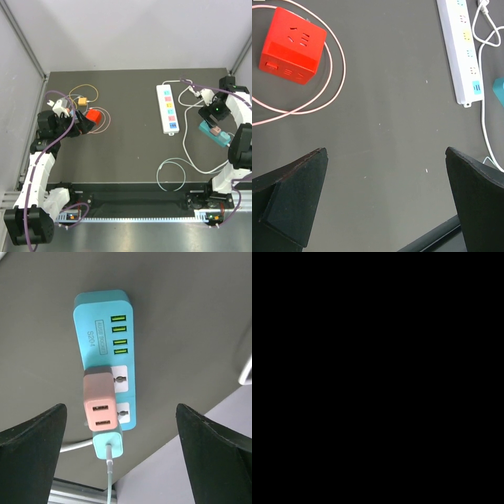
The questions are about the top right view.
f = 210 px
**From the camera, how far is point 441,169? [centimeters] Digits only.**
43.7

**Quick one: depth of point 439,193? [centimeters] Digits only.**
42.7

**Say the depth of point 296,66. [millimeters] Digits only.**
237

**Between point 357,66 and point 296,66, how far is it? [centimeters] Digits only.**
12.7

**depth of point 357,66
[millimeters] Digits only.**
345

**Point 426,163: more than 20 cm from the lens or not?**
Yes

